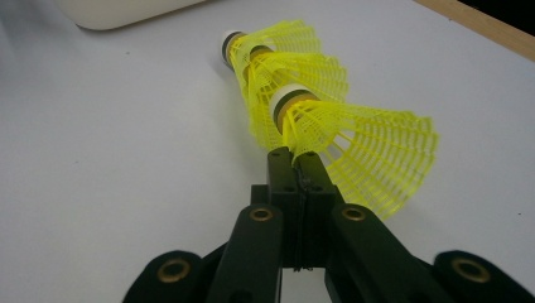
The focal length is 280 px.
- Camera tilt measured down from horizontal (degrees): 55
